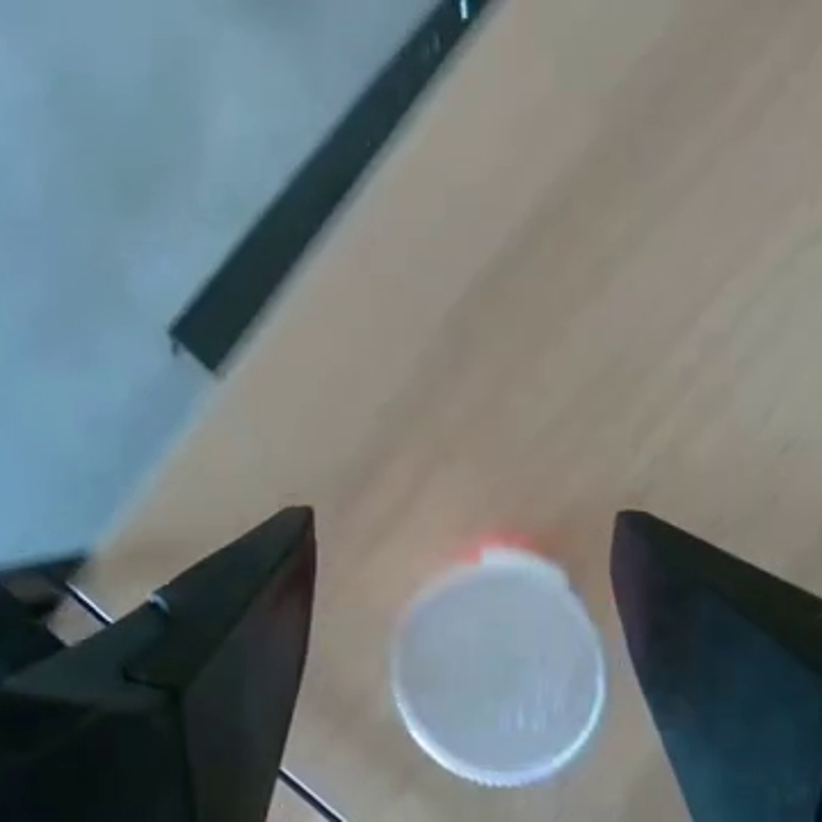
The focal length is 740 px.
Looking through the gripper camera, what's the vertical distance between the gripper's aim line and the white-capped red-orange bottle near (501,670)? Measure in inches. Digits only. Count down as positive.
+0.1
